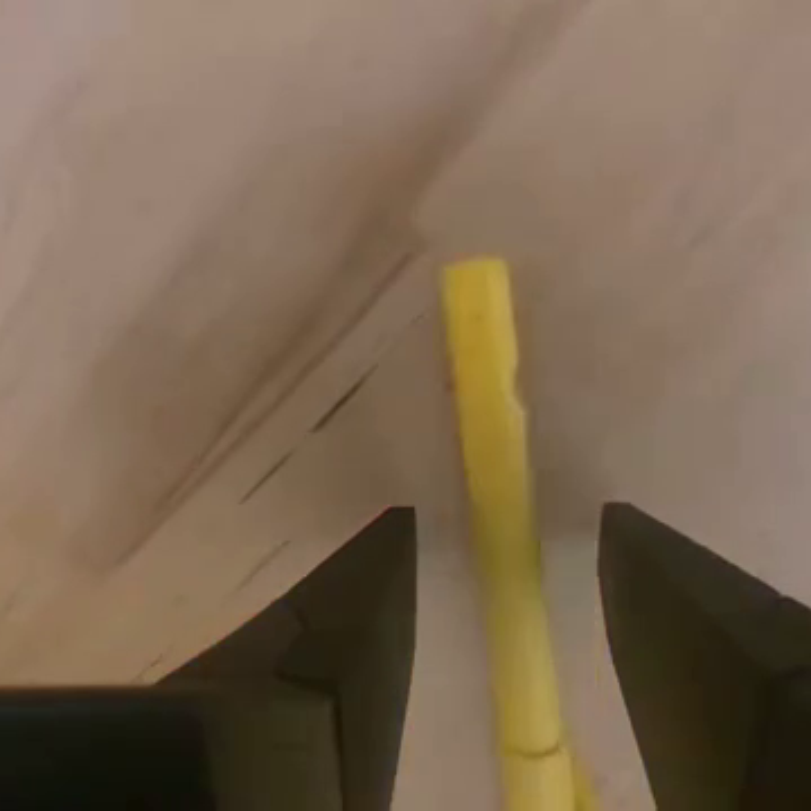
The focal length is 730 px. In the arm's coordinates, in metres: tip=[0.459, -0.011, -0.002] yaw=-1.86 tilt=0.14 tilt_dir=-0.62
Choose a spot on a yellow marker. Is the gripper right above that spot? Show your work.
Yellow marker: at (544, 780)
Where the gripper would land: (513, 532)
Error right in the image ~ 0.006 m
Error up in the image ~ -0.042 m
Image right, in the arm's axes = (cos(yaw), sin(yaw)) = (cos(-1.86), sin(-1.86)) = (-0.285, -0.958)
Image up, in the arm's axes = (-sin(yaw), cos(yaw)) = (0.958, -0.285)
Move = error right * image right + error up * image up = 0.006 * (-0.285, -0.958) + (-0.042) * (0.958, -0.285) = (-0.042, 0.006) m
Target = tip + move = (0.459, -0.011) + (-0.042, 0.006) = (0.417, -0.005) m
Distance to move = sqrt((-0.042)**2 + 0.006**2) = 0.042 m
Lined up (within 0.02 m)? 0.042 >= 0.02, so no
